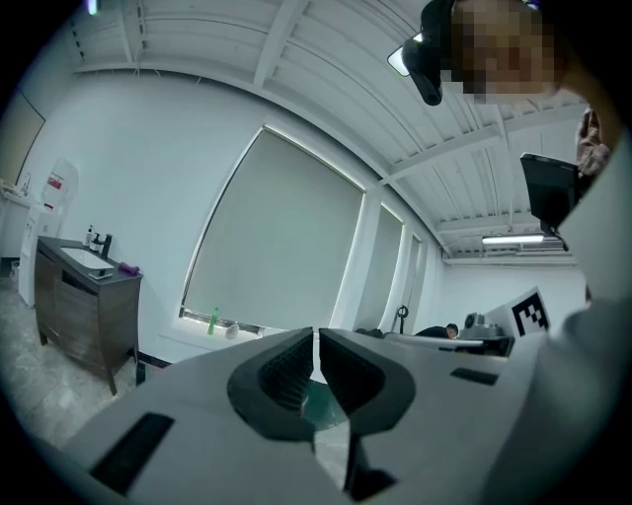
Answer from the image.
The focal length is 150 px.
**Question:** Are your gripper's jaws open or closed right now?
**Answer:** Nearly closed, with a small gap

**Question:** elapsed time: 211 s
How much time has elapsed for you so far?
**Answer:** 211 seconds

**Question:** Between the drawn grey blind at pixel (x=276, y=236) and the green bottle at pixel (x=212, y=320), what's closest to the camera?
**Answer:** The green bottle

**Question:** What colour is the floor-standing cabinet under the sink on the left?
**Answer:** Dark grey-brown

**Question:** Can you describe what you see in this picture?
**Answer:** A fisheye view past dark gripper jaws shows a white room with covered windows, a sink cabinet and water dispenser on the left, and a person in a dark cap leaning in at the upper right.

